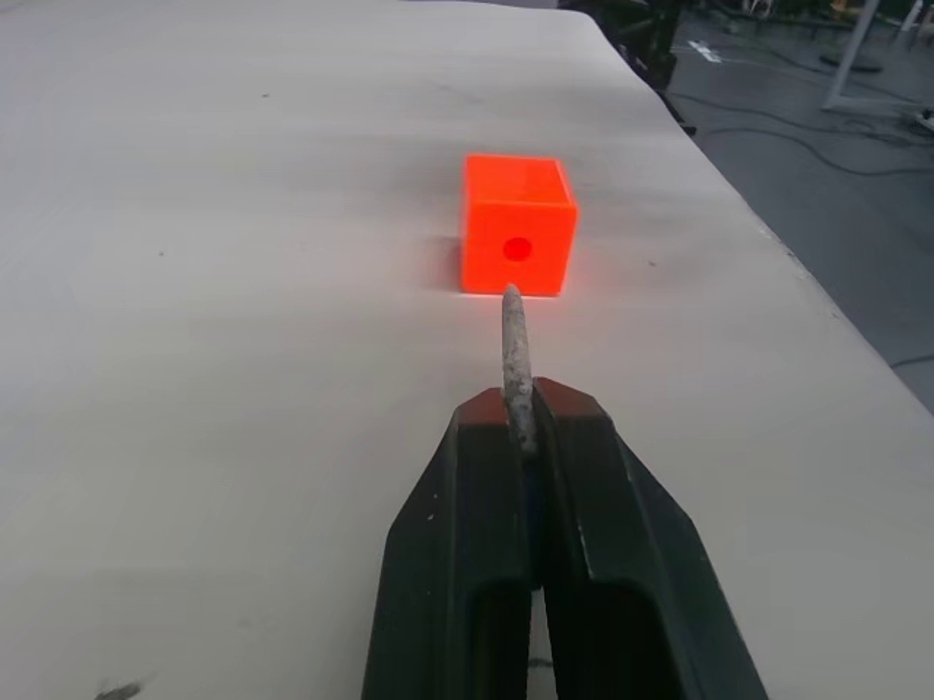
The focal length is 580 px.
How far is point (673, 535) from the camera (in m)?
0.064
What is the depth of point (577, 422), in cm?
7.6
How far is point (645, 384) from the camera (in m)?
0.138
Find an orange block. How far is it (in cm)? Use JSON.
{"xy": [514, 225], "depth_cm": 14.9}
